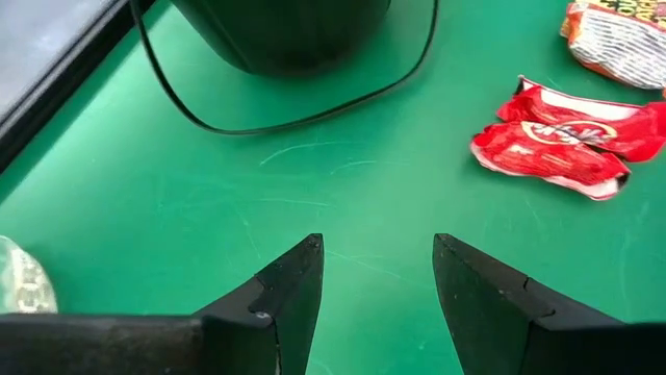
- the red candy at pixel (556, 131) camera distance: 194 mm
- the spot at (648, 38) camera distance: 198 mm
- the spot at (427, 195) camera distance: 213 mm
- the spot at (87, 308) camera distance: 221 mm
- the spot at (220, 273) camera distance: 215 mm
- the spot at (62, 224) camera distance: 246 mm
